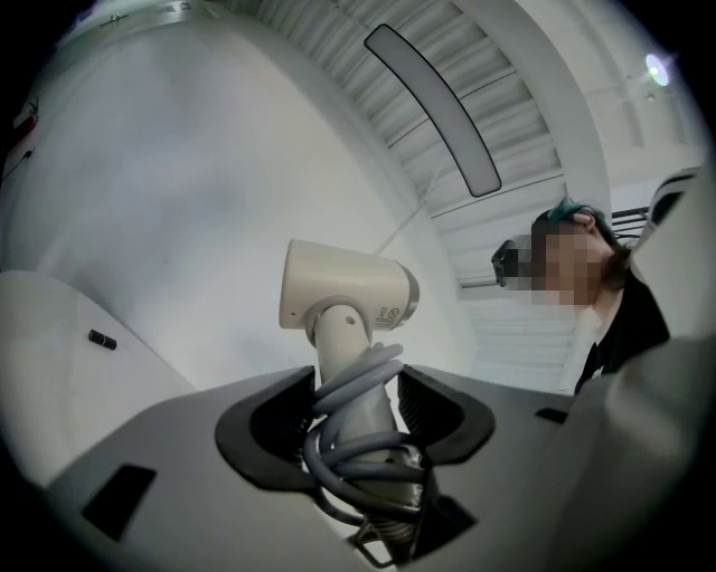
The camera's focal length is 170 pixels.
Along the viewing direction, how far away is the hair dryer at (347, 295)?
Maybe 10.8 cm.

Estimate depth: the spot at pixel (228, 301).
It's 50.8 cm away.

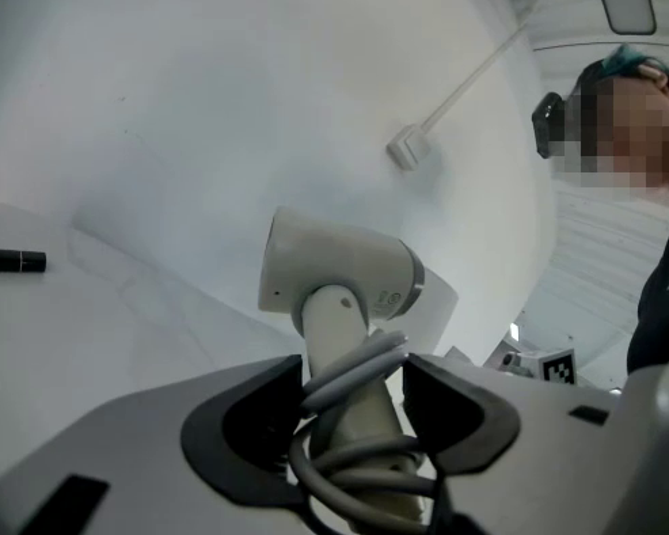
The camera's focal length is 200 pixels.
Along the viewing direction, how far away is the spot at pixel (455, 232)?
Maybe 63.5 cm.

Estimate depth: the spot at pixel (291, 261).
It's 11.6 cm away.

